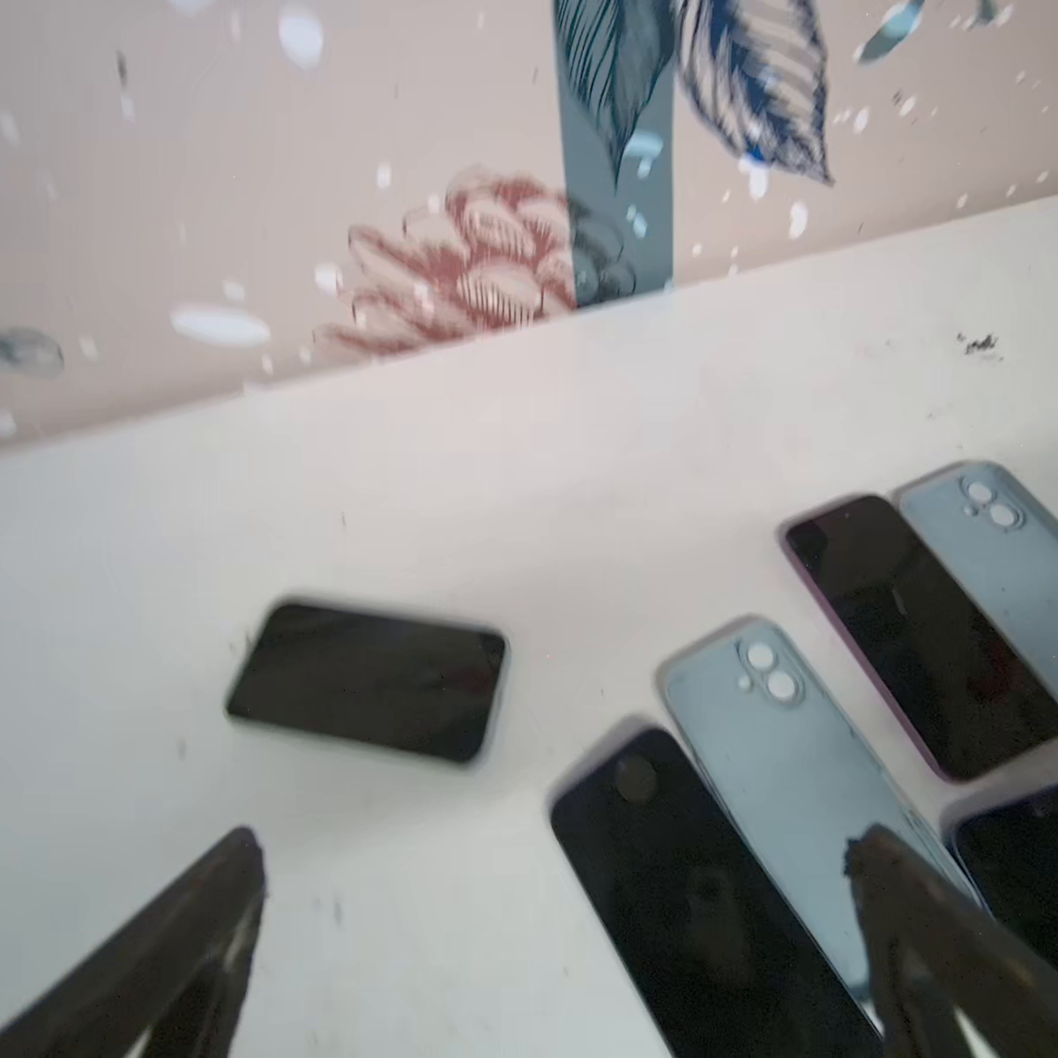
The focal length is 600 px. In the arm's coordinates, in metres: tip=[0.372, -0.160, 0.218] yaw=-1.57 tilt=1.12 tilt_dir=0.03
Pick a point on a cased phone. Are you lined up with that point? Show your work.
Cased phone: pixel (366, 681)
Spot straight below the gripper: (582, 949)
Offset right in the image ≈ -0.115 m
Offset up in the image ≈ 0.114 m
Image right, in the arm's axes = (cos(yaw), sin(yaw)) = (cos(-1.57), sin(-1.57)) = (0.001, -1.000)
Image up, in the arm's axes = (-sin(yaw), cos(yaw)) = (1.000, 0.001)
Move = offset right × image right + offset up × image up = -0.115 × (0.001, -1.000) + 0.114 × (1.000, 0.001) = (0.114, 0.115) m
New position = tip + move = (0.372, -0.160) + (0.114, 0.115) = (0.486, -0.045) m
Distance to move = √(0.114² + 0.115²) = 0.162 m
Lined up (within 0.02 m)? 0.162 ≥ 0.02, so no
